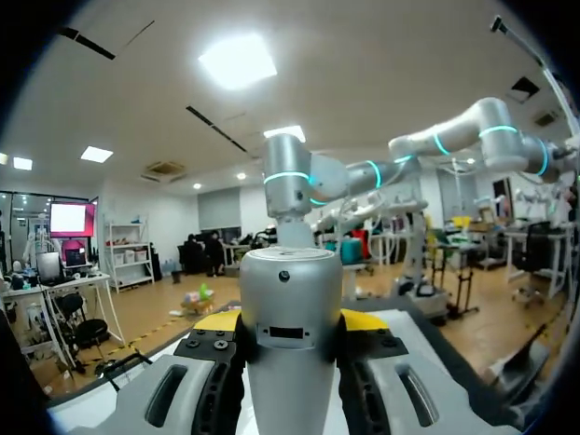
Prompt: Judging by depth only, is the probe @ x=290, y=340 nearer to the viewer than the spot at x=374, y=301?
Options: Yes | No
Response: Yes

Prompt: What's the z-distance of the spot at x=171, y=121 from the camera?
Options: 2.12 m | 3.01 m
Response: 2.12 m

Prompt: Give me the depth of the spot at x=416, y=215.
Options: 0.90 m | 0.45 m | 3.60 m | 1.80 m
Response: 1.80 m

Prompt: How far does the camera sit from the spot at x=421, y=303?
Options: 0.15 m | 1.38 m | 0.31 m | 0.65 m
Response: 1.38 m

Prompt: Now find how far the spot at x=416, y=215 is from the probe @ x=290, y=340.
Options: 1.01 m | 0.47 m | 4.73 m | 2.19 m
Response: 2.19 m

Prompt: Depth check: which is nearer the camera, the spot at x=185, y=181 or the spot at x=442, y=169?
Options: the spot at x=442, y=169 | the spot at x=185, y=181
Response: the spot at x=442, y=169

Prompt: How much distance separates the camera from the spot at x=386, y=260?
Options: 2.14 m | 4.37 m
Response: 4.37 m

Prompt: Find the distance between the spot at x=171, y=121 and the spot at x=386, y=260.
Options: 0.73 m | 5.17 m | 1.40 m | 2.69 m
Response: 5.17 m

